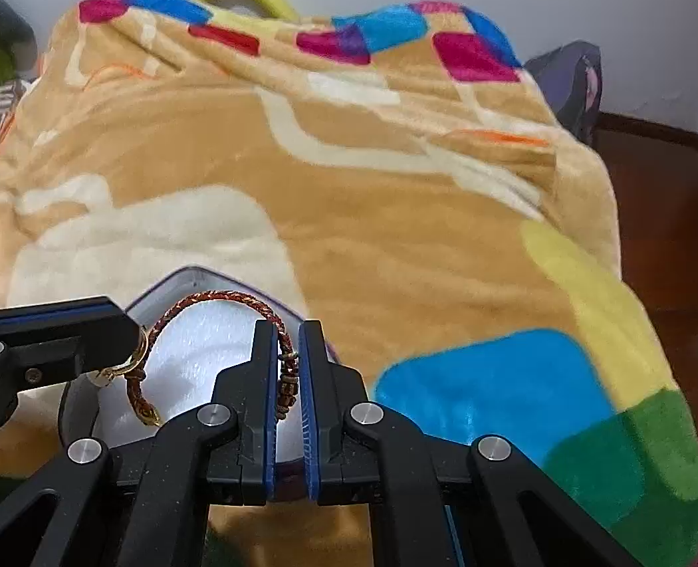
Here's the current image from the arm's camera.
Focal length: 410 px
Input: What's the 3D distance the spot at (331, 483) to the spot at (34, 113)? Tell me briefly.
Output: 58.9 cm
Input: Estimate the distance from the camera to the spot at (616, 279). Tell me briefly.
Output: 22.3 cm.
Input: Now find how far the spot at (334, 237) is from the spot at (616, 279). Tell me briefly.
Output: Roughly 18.3 cm in a straight line.
